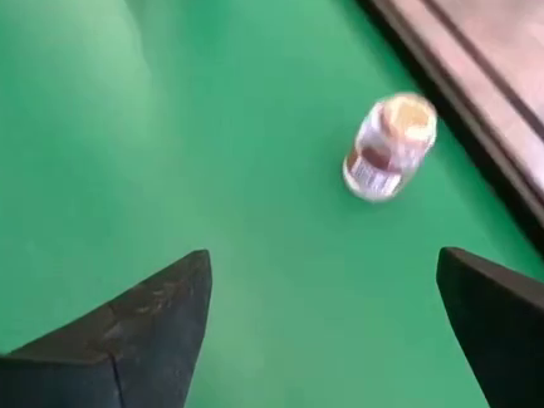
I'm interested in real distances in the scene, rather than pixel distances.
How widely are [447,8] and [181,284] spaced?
2069 millimetres

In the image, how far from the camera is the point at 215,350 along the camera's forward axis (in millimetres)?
201

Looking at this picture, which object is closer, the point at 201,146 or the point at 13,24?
the point at 201,146

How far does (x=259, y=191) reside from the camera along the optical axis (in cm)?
24.9

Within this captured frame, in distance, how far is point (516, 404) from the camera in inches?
2.97

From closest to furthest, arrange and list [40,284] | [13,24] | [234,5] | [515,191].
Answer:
[40,284]
[515,191]
[13,24]
[234,5]

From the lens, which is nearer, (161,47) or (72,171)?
(72,171)

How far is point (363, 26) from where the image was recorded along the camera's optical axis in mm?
342

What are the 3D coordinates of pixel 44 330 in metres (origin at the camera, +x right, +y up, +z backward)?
(-0.108, -0.060, -0.195)

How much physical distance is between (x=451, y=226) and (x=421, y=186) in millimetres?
32

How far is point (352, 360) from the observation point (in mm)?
207

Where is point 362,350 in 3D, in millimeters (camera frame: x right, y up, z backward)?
(47, -76, -210)

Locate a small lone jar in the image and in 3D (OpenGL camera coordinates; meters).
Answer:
(387, 146), at (0.062, 0.031, -0.218)

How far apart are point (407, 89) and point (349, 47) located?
0.193ft

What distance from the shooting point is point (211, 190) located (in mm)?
246

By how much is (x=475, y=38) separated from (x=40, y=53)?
1.846 meters

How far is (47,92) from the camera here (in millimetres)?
265

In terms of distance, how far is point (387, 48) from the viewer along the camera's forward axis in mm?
332
